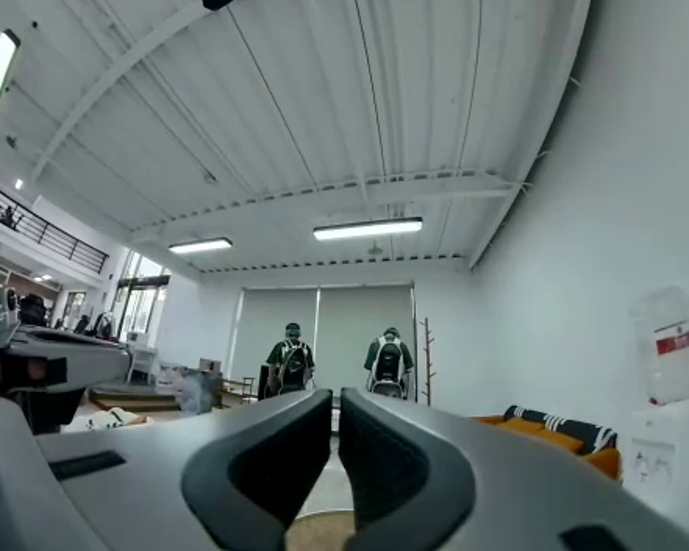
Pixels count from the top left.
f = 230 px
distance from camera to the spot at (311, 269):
440 cm.
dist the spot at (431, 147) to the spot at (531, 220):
119 cm.
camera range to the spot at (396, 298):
400 cm.
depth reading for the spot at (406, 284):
400 cm.
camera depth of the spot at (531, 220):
190 cm.
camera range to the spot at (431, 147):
186 cm.
